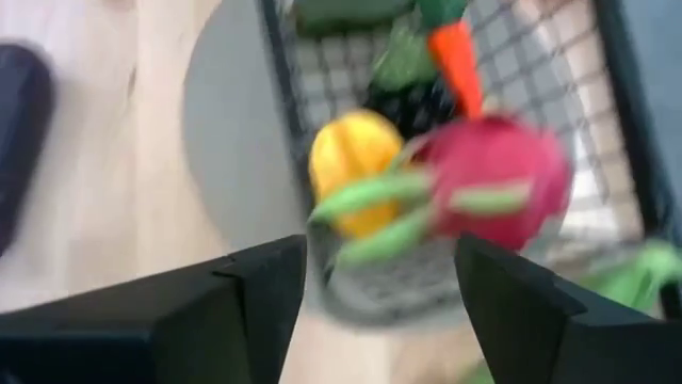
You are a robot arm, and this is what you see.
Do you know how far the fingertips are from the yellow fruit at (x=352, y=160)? Measured at the fingertips, my distance to the yellow fruit at (x=352, y=160) is 4.8 inches.
